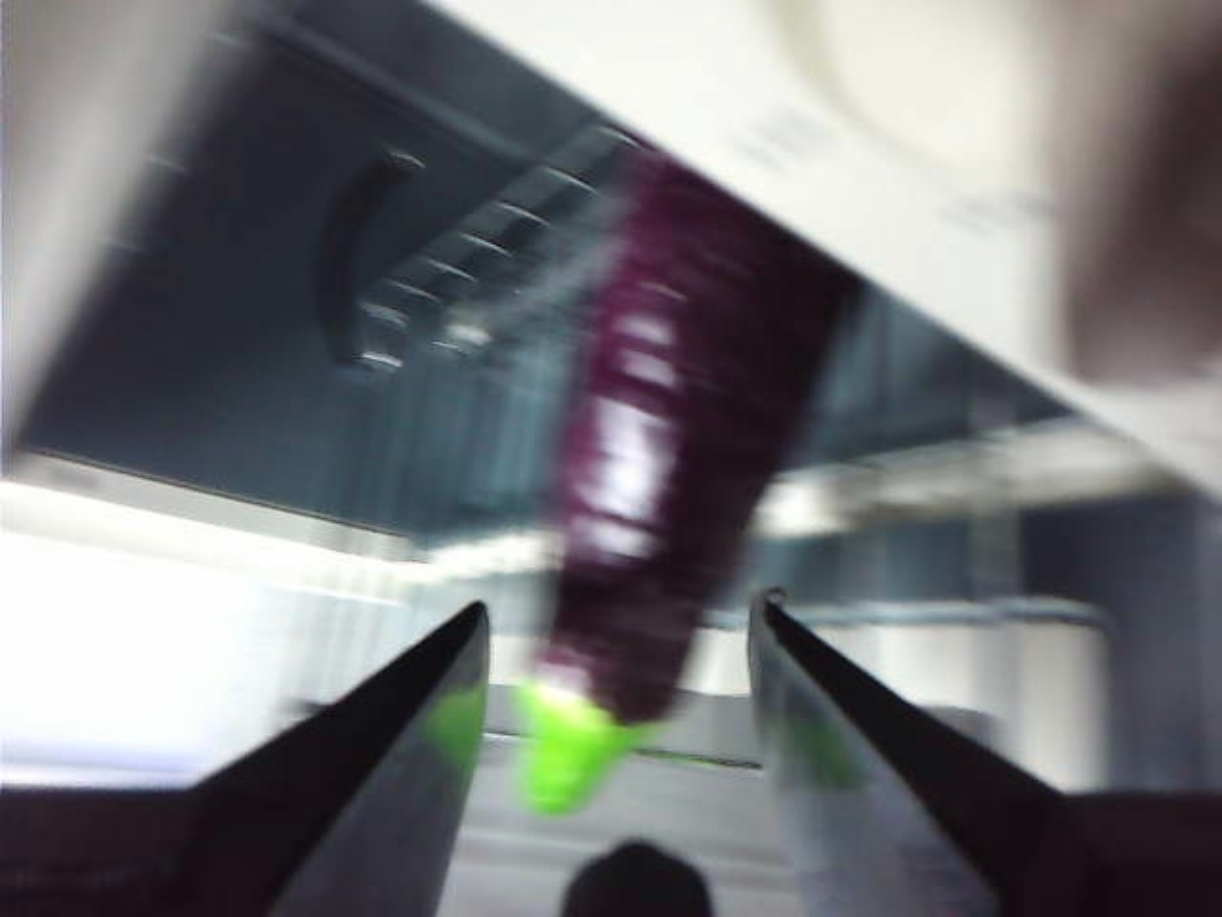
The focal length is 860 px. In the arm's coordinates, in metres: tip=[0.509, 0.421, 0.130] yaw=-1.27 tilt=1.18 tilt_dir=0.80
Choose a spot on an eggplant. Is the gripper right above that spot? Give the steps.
Eggplant: at (631, 593)
Going straight down, the gripper lands at: (656, 632)
Offset right in the picture ≈ -0.001 m
Offset up in the picture ≈ 0.006 m
Picture right, in the arm's axes = (cos(yaw), sin(yaw)) = (cos(-1.27), sin(-1.27)) = (0.296, -0.955)
Picture up, in the arm's axes = (-sin(yaw), cos(yaw)) = (0.955, 0.296)
Move = offset right · picture right + offset up · picture up = -0.001 · (0.296, -0.955) + 0.006 · (0.955, 0.296) = (0.005, 0.003) m
New position = tip + move = (0.509, 0.421) + (0.005, 0.003) = (0.514, 0.424) m
Length of the move = √(0.005² + 0.003²) = 0.006 m
Lined up (within 0.02 m)? 0.006 < 0.02, so yes
